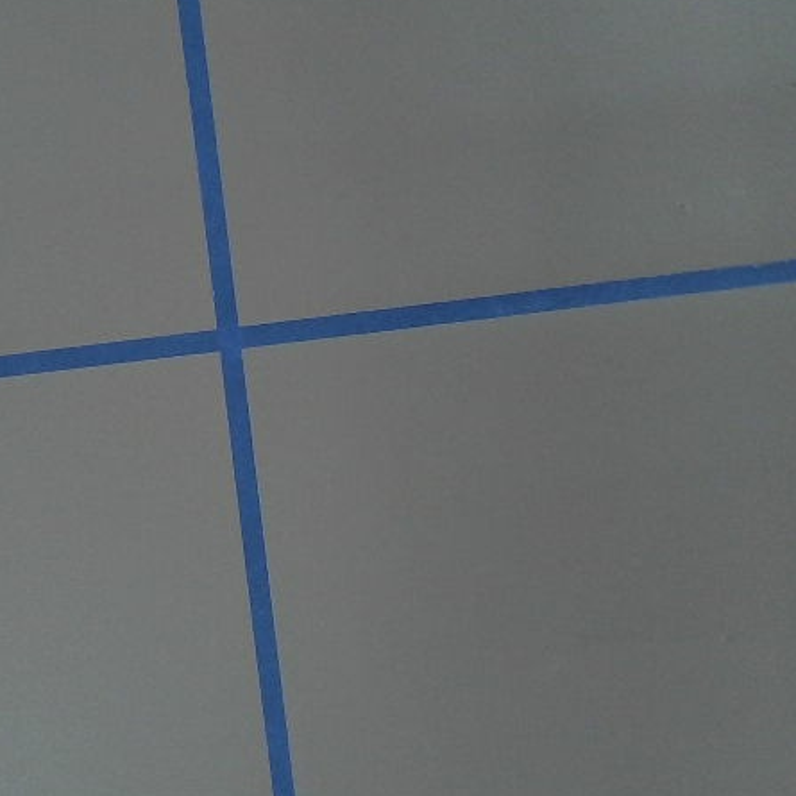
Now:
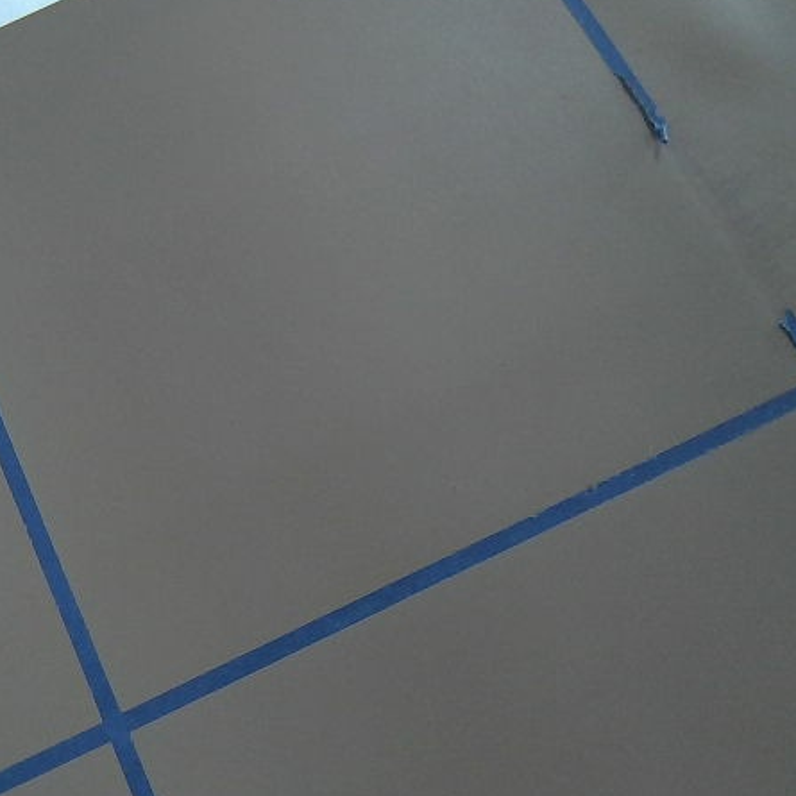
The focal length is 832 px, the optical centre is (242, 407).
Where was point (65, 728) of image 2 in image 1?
[175, 323]
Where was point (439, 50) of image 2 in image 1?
out of view
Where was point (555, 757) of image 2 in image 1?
[669, 510]
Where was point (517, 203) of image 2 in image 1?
out of view
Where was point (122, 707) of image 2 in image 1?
[241, 322]
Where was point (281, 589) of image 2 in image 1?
[451, 254]
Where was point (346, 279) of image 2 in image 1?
out of view
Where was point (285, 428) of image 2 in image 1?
[519, 76]
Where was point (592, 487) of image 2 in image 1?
out of view
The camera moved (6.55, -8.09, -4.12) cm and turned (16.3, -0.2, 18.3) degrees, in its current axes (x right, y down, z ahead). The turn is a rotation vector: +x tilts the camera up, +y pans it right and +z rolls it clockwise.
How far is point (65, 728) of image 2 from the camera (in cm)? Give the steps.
In image 1: (175, 323)
Lens distortion: small
Without the rotation = (175, 323) rotated by (-16.3, 0.2, -18.3) degrees = (192, 583)
Shift in y = 583 - 728 = -145 px
Pixels from centre = 583 - 407 = 176 px
Depth = (focal length * move down - pixels from centre * move ahead) / shift = (832 * (-8.09) - 176 * (-4.12)) / (-145) = (-6730.88 - (-725.12)) / (-145) = -6005.76 / (-145) = 41.4 cm
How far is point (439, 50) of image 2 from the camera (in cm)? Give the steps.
In image 1: out of view, so can't triangulate
Depth ~ 48.1 cm
